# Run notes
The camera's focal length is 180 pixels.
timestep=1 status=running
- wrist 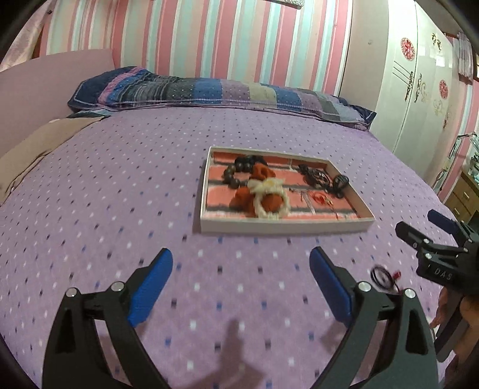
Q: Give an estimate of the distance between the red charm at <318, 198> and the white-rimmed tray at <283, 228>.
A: 151 mm
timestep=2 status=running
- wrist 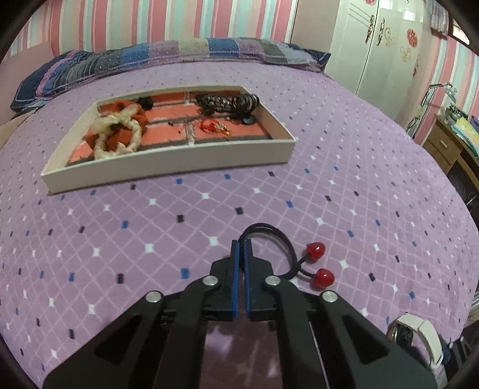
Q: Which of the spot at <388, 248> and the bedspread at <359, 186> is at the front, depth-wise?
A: The spot at <388, 248>
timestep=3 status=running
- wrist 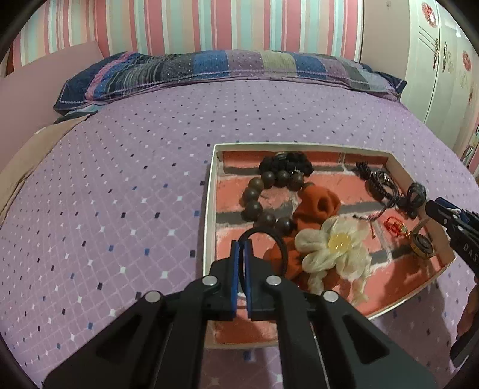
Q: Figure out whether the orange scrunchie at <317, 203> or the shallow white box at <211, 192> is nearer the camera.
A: The orange scrunchie
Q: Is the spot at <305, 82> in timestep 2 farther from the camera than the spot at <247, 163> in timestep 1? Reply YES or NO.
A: YES
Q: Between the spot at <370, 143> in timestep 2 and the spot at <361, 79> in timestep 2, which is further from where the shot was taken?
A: The spot at <361, 79> in timestep 2
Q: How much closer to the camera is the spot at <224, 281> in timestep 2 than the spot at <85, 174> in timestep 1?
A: 264 mm
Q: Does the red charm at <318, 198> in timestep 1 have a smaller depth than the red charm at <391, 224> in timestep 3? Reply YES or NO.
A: NO
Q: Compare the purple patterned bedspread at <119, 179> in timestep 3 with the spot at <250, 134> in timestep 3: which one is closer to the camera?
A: The purple patterned bedspread at <119, 179> in timestep 3
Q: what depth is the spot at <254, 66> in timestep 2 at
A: 729 mm
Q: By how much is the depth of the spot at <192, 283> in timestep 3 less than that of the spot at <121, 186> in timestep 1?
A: 257 mm
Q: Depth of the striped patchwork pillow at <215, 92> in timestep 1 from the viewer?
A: 925 mm
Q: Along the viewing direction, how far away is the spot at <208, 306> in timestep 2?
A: 65 mm
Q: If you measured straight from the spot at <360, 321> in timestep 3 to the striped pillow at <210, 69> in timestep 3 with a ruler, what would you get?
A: 910 mm
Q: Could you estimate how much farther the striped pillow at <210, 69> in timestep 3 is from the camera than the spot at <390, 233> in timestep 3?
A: 505 mm
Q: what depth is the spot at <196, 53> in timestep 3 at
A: 910 mm
